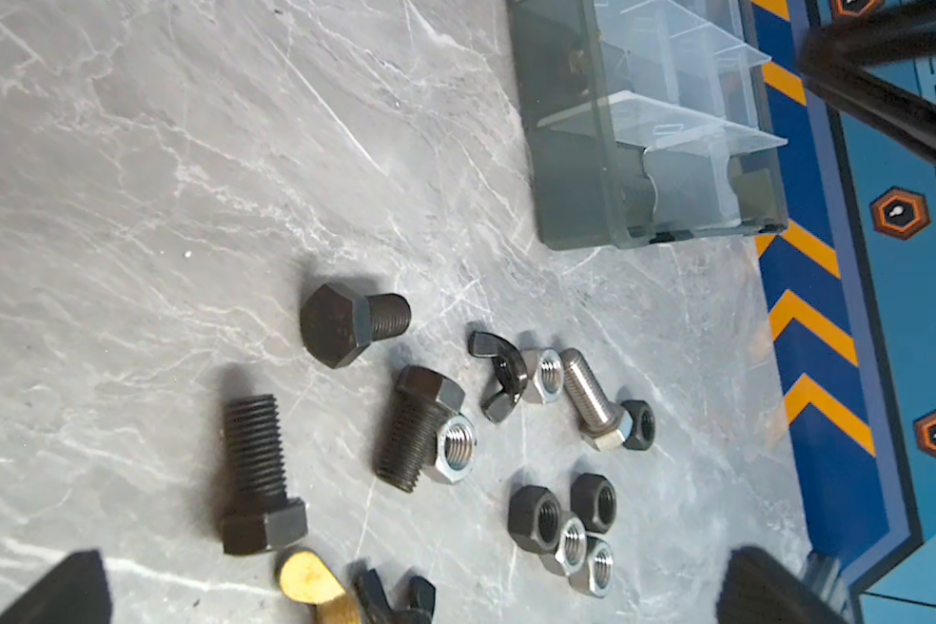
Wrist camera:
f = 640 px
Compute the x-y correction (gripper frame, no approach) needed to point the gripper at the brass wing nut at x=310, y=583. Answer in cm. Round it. 3 cm left, 10 cm down
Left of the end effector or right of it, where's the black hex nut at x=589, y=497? right
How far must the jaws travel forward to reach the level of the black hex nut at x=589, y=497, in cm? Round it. around 16 cm
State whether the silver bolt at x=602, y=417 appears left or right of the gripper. right
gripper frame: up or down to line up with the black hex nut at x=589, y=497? down
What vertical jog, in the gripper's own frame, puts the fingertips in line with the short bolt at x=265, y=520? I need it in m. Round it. 0.06 m down
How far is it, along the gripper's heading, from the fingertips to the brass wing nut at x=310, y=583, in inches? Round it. around 3 in
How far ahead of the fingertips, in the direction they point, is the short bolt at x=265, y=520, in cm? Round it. around 6 cm
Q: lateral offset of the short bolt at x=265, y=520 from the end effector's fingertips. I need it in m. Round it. 0.04 m left
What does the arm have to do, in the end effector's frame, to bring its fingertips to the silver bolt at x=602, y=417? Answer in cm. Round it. 9 cm right, 15 cm down, 19 cm forward
